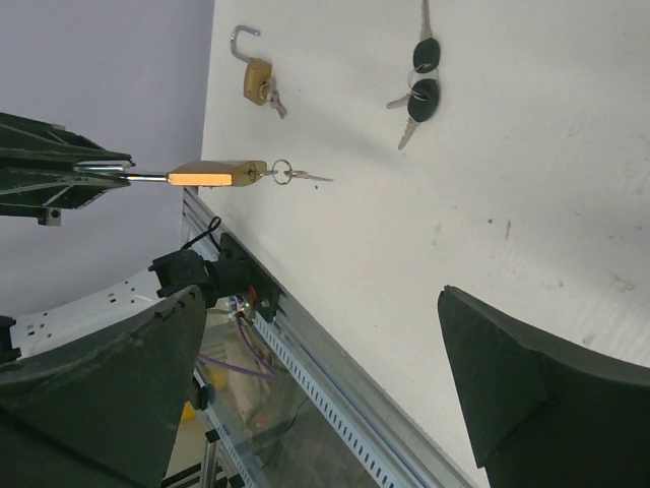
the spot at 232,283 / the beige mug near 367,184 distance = No beige mug in this image
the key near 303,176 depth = 52.3 cm
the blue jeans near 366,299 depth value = No blue jeans visible
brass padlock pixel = 211,173
